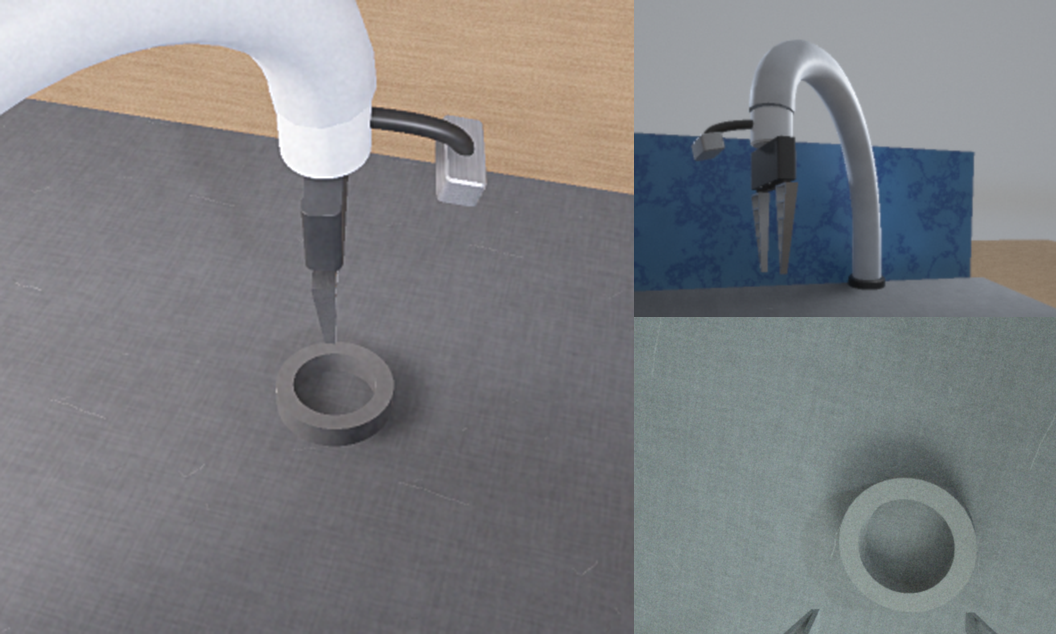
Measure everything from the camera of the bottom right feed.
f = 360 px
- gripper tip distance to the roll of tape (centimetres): 12.4
